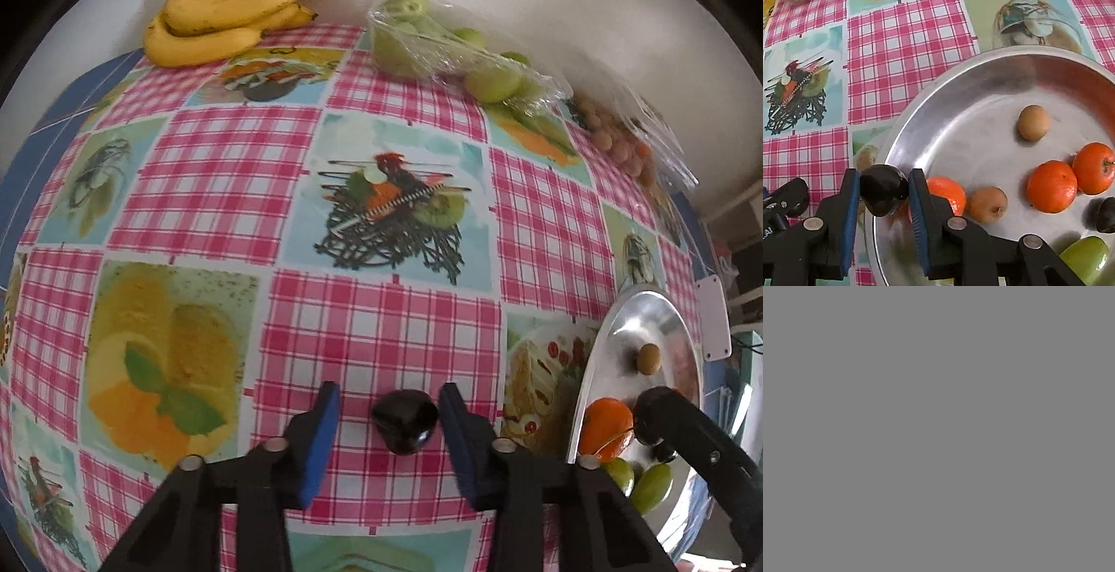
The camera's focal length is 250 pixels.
distance camera to the metal bowl seen at (1006, 59): 17.8 cm.
the point at (798, 95) observed depth: 23.2 cm.
closer to viewer the point at (942, 200) vs the point at (1043, 9): The point at (942, 200).
the point at (995, 207) distance from viewpoint: 16.6 cm.
d(the point at (995, 207), the metal bowl seen at (1006, 59)): 10.5 cm.
depth reading for the point at (867, 71): 22.6 cm.
